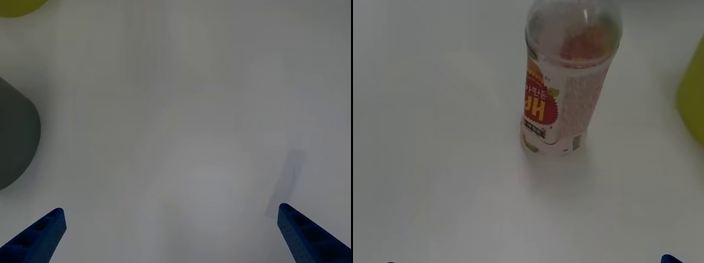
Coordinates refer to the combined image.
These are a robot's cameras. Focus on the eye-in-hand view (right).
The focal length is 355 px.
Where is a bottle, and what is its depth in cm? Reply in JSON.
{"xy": [567, 78], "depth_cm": 24.7}
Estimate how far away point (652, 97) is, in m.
0.41
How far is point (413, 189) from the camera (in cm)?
33.0
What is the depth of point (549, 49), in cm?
23.1
